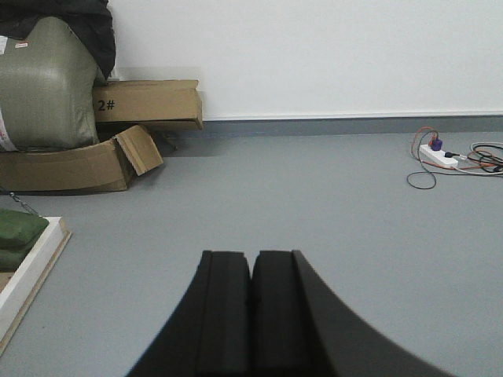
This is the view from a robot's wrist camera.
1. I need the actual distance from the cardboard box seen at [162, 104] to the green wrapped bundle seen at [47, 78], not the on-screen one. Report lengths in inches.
19.5in.
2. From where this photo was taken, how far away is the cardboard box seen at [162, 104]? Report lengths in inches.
74.3in.
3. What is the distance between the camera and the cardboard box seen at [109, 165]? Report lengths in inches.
68.1in.
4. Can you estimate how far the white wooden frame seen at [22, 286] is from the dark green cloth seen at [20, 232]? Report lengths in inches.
7.3in.
